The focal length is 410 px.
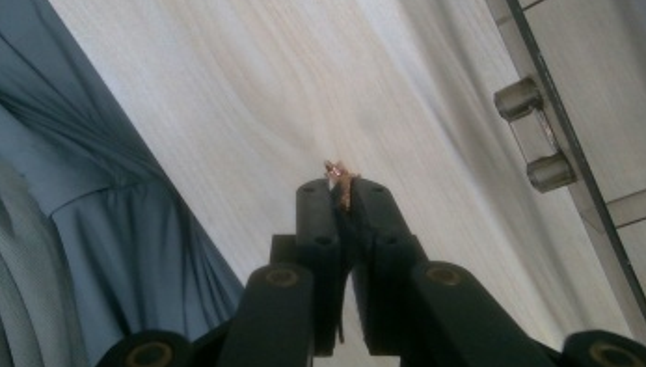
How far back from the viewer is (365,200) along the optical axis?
9.5cm

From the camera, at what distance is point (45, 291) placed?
203 mm

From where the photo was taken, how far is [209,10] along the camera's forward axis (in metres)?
0.16

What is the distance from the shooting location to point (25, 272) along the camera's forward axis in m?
0.20

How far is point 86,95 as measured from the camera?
22.4 cm

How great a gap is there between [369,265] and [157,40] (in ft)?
0.45

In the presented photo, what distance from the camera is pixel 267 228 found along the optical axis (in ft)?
0.58

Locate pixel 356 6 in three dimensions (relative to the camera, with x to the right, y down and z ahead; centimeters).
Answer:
(1.3, -6.8, 15.6)

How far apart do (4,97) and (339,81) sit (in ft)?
0.64

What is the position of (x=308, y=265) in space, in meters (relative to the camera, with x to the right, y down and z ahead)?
(-0.003, 0.016, 0.079)

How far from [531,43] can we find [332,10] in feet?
0.25

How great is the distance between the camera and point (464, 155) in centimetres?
16.6

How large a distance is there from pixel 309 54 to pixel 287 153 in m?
0.04

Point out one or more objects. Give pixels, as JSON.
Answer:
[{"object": "clear drawer knob", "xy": [535, 133]}, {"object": "tiny tan scrap", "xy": [337, 177]}]

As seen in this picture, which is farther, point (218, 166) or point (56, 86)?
point (56, 86)

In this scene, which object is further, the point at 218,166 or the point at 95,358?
the point at 95,358

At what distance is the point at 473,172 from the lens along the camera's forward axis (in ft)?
0.55
